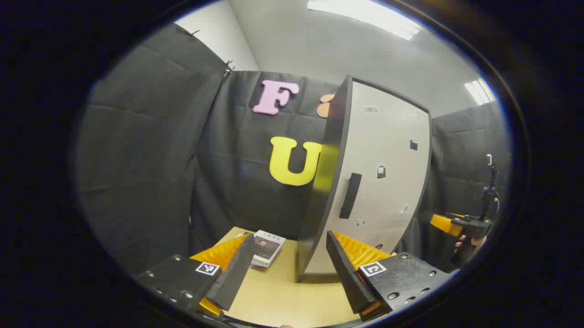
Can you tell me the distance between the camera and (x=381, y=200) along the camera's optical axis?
1.289 feet

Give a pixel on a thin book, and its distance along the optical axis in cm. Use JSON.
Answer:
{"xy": [268, 246], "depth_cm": 64.3}

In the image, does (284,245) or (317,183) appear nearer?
(317,183)

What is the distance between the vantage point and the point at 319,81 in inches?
39.69

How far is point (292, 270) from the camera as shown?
580 mm

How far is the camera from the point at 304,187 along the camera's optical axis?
93.2cm

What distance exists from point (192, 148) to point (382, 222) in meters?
1.111

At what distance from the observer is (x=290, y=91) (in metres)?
0.988

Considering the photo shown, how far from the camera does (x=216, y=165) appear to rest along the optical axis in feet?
2.893

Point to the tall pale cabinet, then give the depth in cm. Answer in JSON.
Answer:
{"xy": [383, 182], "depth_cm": 39.0}

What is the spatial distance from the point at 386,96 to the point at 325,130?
1.234 ft

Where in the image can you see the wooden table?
(278,296)

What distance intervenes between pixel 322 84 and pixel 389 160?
38.20 inches

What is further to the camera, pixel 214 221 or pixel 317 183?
pixel 214 221

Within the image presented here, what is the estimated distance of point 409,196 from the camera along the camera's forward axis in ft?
1.275

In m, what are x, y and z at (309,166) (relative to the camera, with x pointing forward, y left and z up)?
(0.932, -0.121, 0.002)

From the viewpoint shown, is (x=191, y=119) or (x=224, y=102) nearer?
(x=191, y=119)

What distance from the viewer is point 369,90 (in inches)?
14.71

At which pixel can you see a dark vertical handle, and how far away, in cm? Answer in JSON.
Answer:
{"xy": [351, 195], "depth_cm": 37.2}

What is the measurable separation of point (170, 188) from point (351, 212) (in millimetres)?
914

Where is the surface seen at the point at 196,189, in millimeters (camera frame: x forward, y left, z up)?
(858, 663, -187)
